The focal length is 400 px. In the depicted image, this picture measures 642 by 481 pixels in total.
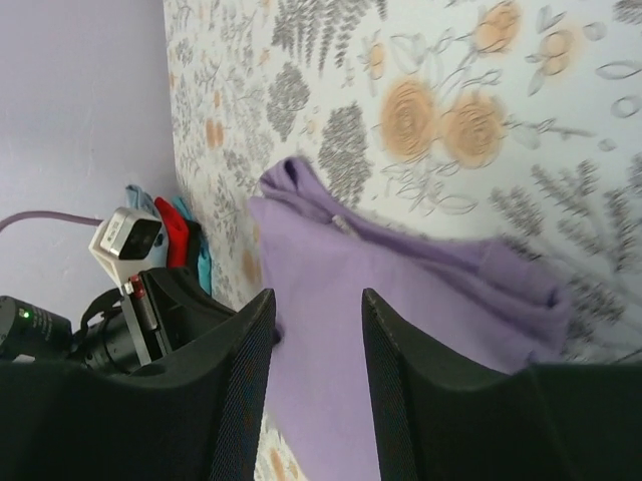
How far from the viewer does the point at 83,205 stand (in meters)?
0.713

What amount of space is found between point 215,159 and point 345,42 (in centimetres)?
30.1

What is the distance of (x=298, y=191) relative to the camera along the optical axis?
304 mm

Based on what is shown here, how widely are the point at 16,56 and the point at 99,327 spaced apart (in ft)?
1.706

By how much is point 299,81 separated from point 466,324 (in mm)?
202

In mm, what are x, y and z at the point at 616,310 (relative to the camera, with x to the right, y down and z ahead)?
(96, 21, 126)

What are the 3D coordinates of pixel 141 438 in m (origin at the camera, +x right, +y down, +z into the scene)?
(-0.022, 0.024, 0.048)

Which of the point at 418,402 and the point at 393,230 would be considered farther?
the point at 393,230

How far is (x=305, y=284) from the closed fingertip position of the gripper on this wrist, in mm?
149

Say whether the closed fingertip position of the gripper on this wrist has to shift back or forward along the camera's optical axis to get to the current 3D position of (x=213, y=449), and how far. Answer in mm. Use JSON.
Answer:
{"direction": "back", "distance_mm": 83}

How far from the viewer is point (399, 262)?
0.695 ft

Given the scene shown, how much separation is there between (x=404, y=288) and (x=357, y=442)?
12.9 cm

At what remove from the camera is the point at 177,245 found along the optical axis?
1.883 feet

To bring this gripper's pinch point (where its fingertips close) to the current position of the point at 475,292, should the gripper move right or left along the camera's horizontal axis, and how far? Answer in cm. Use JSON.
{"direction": "right", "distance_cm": 7.0}

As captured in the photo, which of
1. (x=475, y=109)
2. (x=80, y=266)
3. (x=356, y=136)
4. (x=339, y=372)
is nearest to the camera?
(x=475, y=109)

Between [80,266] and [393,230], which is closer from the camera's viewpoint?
[393,230]

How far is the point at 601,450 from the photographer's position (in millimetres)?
29

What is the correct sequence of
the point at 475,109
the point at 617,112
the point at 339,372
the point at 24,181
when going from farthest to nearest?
1. the point at 24,181
2. the point at 339,372
3. the point at 475,109
4. the point at 617,112

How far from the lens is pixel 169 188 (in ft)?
2.550

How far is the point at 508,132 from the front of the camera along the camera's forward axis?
149mm

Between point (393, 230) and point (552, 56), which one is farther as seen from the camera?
point (393, 230)

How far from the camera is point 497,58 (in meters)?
0.149

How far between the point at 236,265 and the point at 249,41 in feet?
0.815

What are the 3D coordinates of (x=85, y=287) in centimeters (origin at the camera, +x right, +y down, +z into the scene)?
(-46.0, 8.2, 76.3)

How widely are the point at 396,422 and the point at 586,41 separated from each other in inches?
5.04

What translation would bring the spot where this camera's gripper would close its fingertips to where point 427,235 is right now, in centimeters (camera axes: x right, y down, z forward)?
(5.4, -2.4, 4.6)

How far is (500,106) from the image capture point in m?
0.151
